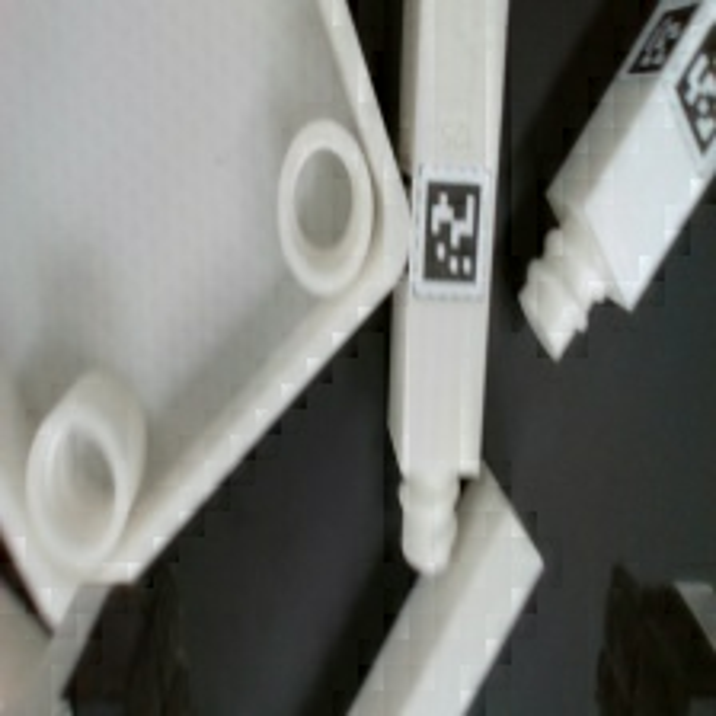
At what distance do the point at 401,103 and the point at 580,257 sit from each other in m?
0.076

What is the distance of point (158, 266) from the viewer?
193 mm

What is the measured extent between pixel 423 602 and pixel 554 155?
11.9 centimetres

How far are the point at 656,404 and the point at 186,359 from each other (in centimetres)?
20.8

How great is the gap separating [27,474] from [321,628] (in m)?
0.119

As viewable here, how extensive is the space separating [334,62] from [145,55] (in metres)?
0.068

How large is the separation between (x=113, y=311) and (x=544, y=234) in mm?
175

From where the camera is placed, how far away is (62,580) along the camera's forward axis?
17.8cm

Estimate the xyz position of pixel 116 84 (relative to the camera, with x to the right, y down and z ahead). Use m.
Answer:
(-0.089, -0.054, 0.183)

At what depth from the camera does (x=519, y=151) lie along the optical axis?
20.9 cm

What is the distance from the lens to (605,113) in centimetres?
20.2

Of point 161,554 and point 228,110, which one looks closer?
point 228,110

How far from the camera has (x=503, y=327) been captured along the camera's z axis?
21.9 cm

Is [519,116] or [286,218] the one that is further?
[519,116]

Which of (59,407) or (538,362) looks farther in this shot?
(538,362)

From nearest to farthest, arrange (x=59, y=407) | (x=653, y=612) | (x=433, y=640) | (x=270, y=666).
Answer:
1. (x=653, y=612)
2. (x=59, y=407)
3. (x=433, y=640)
4. (x=270, y=666)

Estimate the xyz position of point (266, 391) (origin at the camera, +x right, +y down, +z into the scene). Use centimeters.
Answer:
(-3.4, 0.8, 17.8)

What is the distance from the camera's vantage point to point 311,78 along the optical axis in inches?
7.54

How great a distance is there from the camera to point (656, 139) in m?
0.184

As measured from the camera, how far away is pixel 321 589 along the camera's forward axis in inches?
8.79

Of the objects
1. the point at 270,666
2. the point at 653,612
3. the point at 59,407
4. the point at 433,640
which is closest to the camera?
the point at 653,612

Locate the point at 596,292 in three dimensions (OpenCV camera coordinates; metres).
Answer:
(0.089, -0.013, 0.195)

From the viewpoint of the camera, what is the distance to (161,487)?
7.77 inches
